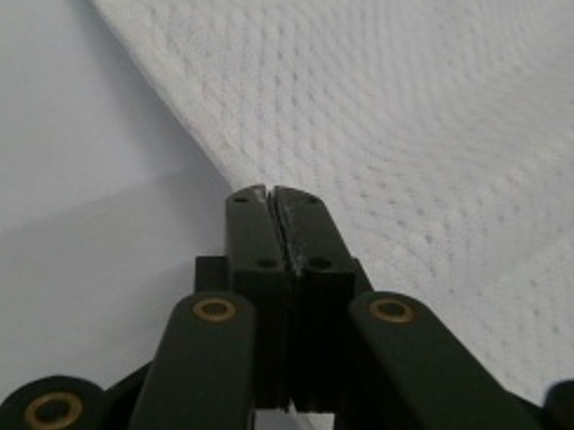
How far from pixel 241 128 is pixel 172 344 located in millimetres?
83

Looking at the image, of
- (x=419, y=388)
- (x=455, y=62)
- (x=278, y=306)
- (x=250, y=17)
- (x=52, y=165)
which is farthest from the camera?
(x=455, y=62)

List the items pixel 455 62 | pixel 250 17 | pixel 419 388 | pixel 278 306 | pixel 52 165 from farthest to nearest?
1. pixel 455 62
2. pixel 250 17
3. pixel 52 165
4. pixel 278 306
5. pixel 419 388

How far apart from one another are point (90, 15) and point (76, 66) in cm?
1.7

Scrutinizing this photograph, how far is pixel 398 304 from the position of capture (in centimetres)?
7.8

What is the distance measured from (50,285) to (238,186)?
0.161 ft

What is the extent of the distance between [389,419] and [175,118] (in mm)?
89

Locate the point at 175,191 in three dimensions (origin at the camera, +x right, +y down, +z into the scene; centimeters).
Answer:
(-2.8, -0.6, 12.7)

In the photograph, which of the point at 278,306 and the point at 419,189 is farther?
the point at 419,189

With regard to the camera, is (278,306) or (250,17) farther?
(250,17)

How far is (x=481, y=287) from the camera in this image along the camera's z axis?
0.509 ft

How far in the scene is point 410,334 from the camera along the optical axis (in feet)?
0.232

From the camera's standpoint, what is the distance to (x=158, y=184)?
4.95 inches

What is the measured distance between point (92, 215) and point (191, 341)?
0.064 metres

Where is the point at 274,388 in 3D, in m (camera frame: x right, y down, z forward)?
(-0.002, 0.029, 0.084)

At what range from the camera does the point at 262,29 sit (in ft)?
0.509

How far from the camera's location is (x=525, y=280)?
0.167 m

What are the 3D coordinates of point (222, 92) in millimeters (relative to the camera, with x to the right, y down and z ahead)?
(-18, -33, 139)

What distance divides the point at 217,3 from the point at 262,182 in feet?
0.197

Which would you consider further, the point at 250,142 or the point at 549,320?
the point at 549,320

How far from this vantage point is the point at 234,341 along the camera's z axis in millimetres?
66

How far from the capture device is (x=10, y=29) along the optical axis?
0.125m

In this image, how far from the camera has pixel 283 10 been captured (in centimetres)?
16.2
